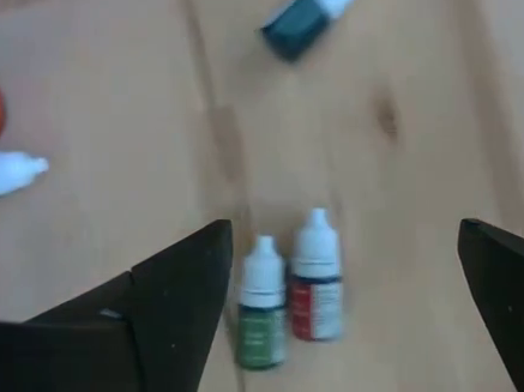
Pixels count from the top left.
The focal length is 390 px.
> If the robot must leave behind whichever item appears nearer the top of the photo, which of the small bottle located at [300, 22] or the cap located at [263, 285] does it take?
the cap
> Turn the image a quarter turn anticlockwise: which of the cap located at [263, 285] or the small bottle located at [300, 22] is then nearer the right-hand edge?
the cap
